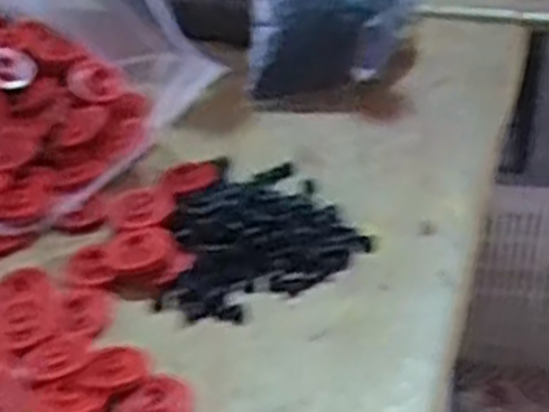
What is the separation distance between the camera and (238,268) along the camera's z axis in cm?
47.0

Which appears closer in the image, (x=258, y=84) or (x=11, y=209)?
(x=11, y=209)

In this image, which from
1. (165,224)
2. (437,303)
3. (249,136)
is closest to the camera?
(437,303)

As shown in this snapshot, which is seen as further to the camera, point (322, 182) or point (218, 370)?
point (322, 182)

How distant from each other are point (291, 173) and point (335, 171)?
27 mm

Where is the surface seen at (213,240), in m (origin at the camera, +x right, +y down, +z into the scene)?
(-0.031, 0.017, 0.480)

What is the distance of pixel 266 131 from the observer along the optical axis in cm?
57.8

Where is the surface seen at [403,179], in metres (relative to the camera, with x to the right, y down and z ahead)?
(0.074, -0.015, 0.537)

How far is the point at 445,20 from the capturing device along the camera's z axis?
2.280 feet

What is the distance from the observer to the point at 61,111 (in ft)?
1.870

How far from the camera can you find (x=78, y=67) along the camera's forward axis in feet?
1.936

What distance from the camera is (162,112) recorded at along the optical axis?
59.1cm

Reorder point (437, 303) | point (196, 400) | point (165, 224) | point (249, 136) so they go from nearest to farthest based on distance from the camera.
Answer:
point (196, 400) < point (437, 303) < point (165, 224) < point (249, 136)

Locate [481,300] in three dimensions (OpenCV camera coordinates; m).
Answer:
(0.300, 0.138, 1.358)

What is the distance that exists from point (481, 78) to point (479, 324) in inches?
31.20

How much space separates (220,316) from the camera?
1.479ft

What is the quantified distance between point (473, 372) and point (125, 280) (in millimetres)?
996

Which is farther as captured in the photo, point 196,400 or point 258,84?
point 258,84

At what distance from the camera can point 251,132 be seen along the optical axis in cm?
57.5

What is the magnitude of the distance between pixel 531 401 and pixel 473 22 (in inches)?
30.16

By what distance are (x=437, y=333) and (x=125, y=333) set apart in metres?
0.146

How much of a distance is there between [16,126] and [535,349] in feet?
3.331

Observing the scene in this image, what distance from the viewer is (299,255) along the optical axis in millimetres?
476
